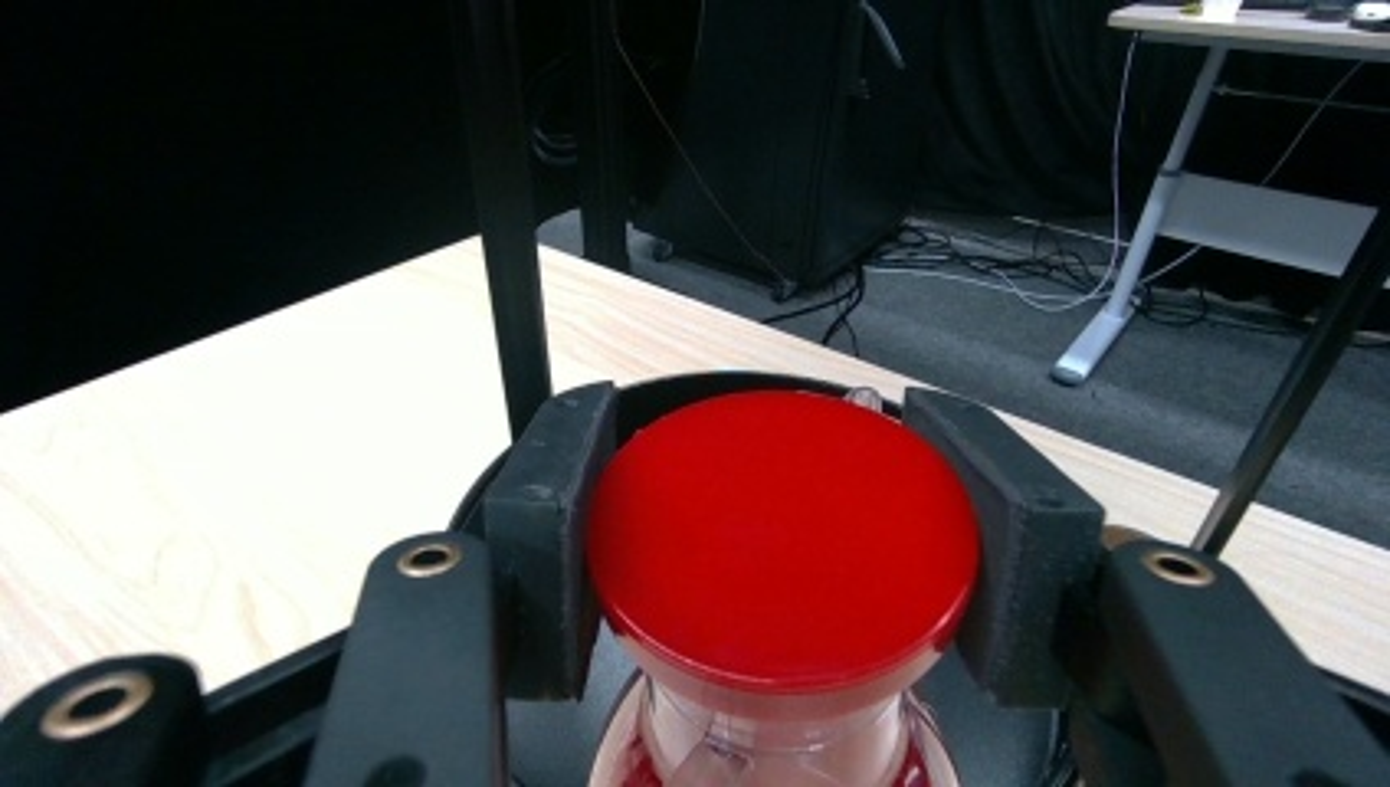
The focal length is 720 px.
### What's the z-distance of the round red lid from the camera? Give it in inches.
2.9 inches

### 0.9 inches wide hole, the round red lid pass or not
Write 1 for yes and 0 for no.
0

